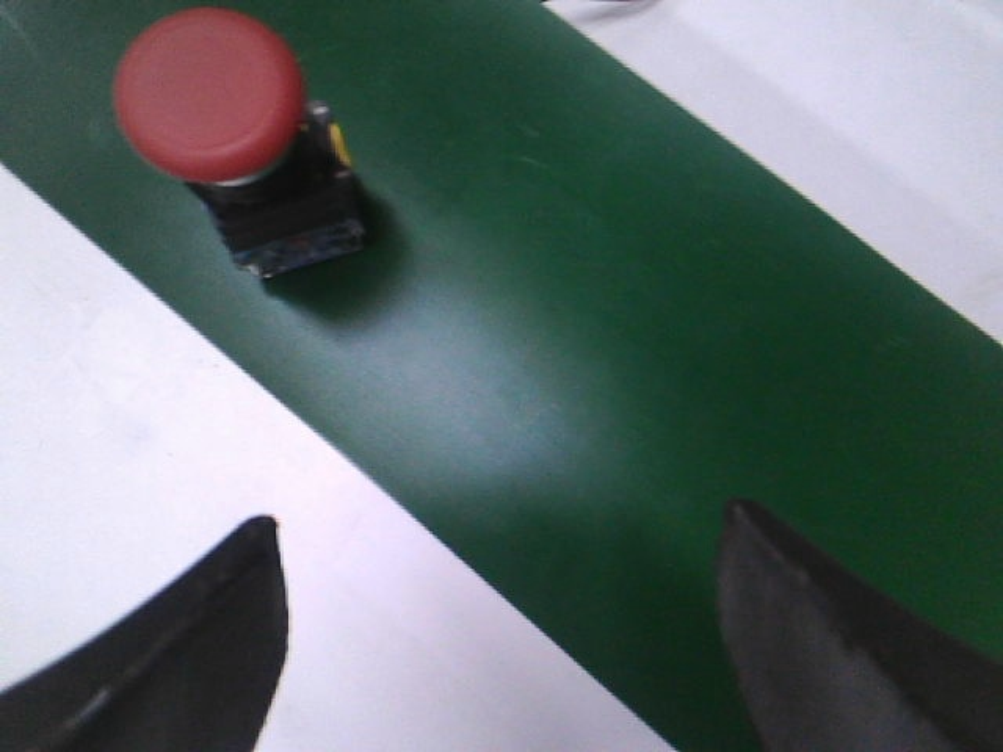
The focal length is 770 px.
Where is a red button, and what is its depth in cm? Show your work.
Location: (210, 94)
Edge pixels: (126, 53), (292, 136)
Size in pixels = √((292 − 126)² + (136 − 53)²) = 186 px
Physical size ≈ 3.4 cm
Depth = focal length × physical size / size in pixels = 770 × 3.4 / 186 = 14.1 cm
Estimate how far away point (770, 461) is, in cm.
21.7
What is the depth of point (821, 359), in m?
0.223
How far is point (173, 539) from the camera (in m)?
0.277
